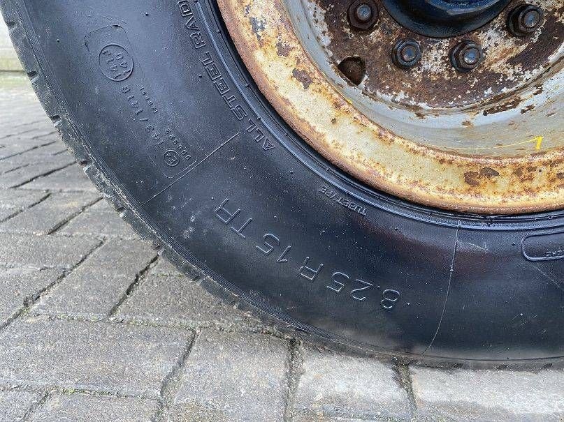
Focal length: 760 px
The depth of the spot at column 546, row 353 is eighty-seven centimetres.
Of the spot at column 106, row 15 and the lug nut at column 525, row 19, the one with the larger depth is the lug nut at column 525, row 19.
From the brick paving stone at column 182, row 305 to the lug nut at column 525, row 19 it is fifty-five centimetres.
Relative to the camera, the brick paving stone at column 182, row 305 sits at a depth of ninety-eight centimetres.
